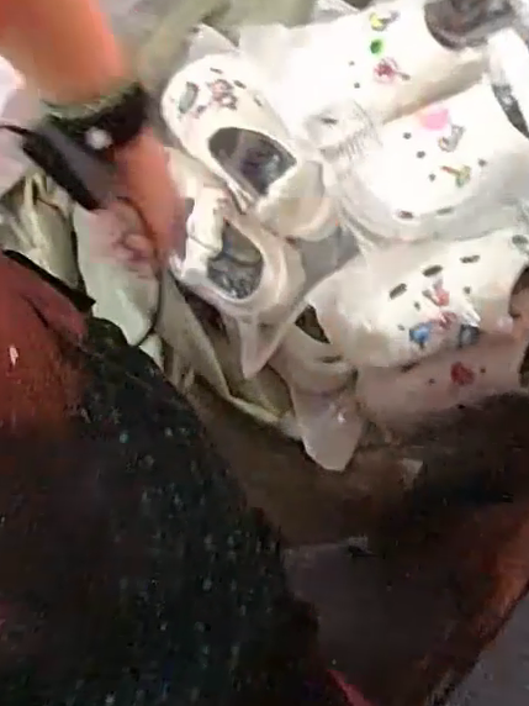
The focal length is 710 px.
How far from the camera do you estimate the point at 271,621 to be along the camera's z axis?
1.778 ft

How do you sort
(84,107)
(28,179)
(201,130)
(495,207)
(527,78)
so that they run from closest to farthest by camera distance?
(84,107) < (527,78) < (495,207) < (201,130) < (28,179)

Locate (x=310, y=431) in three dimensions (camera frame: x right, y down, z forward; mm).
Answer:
(50, 86, 784)

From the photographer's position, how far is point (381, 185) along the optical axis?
65.0 cm

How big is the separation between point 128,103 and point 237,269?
26.7 centimetres

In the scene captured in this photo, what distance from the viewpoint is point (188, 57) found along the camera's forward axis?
85.9cm

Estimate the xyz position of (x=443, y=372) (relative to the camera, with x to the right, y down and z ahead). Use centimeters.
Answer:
(19.0, 2.0, 75.9)

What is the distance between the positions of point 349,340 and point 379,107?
0.729 ft

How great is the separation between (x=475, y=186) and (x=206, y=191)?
0.844 ft

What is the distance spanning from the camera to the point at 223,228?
700 millimetres

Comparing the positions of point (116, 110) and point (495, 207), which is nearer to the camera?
point (116, 110)

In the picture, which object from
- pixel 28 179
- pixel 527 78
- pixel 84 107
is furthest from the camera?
pixel 28 179

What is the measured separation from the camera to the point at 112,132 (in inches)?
19.25

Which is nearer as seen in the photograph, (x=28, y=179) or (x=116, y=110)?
(x=116, y=110)

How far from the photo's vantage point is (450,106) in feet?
2.06

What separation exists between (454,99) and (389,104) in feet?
0.20

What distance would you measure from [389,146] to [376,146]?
0.01 m

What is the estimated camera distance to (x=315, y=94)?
2.235 ft

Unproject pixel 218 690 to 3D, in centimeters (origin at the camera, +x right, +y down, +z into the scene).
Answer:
(-3.3, 23.9, 50.6)

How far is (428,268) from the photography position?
693 millimetres

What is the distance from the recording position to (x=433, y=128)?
63.0 cm

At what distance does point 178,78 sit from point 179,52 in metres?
0.08

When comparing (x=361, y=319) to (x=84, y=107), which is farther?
(x=361, y=319)
